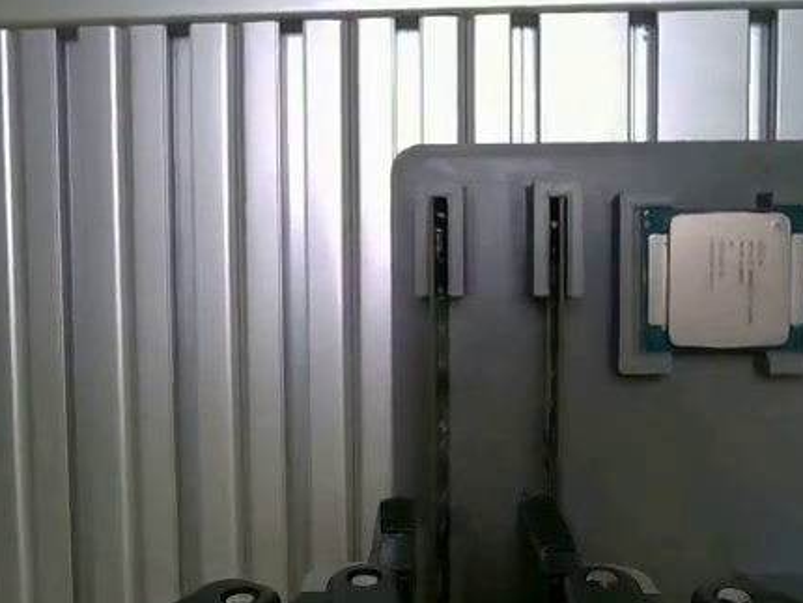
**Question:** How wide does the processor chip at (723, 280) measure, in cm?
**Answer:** 3.8 cm

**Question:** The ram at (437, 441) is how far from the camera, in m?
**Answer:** 0.238 m

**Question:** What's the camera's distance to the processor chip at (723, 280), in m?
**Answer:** 0.228 m

